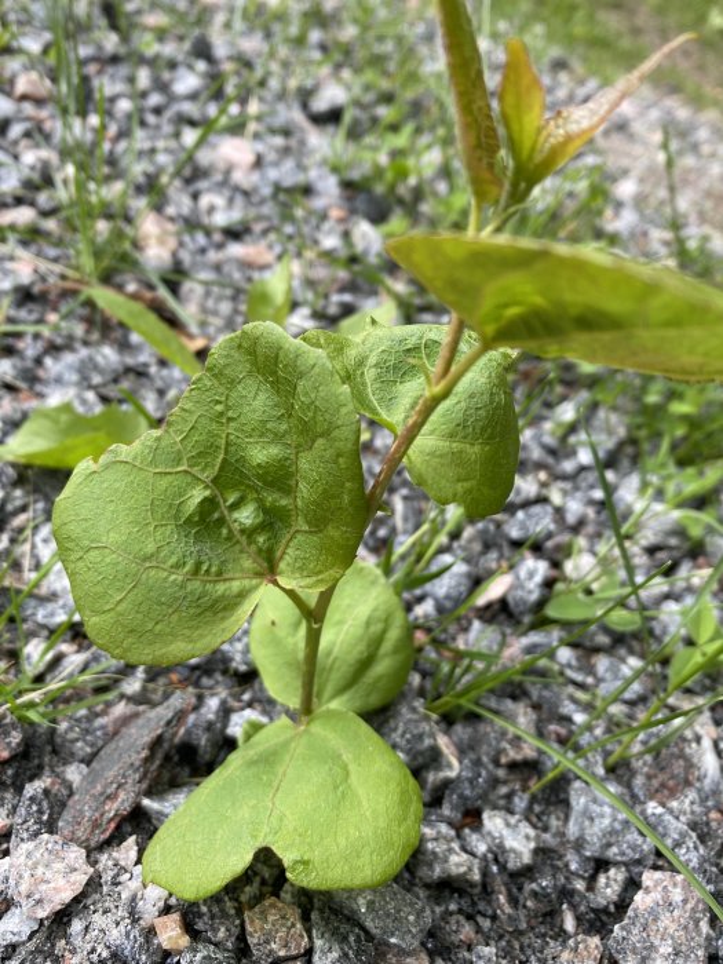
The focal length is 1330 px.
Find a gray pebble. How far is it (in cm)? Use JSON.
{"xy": [603, 828], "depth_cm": 20.4}
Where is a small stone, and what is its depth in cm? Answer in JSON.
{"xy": [121, 774], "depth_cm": 19.5}
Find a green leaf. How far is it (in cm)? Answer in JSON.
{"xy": [216, 501], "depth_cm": 17.4}
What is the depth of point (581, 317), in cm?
14.0
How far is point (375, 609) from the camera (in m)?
0.208
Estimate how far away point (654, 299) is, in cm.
13.3
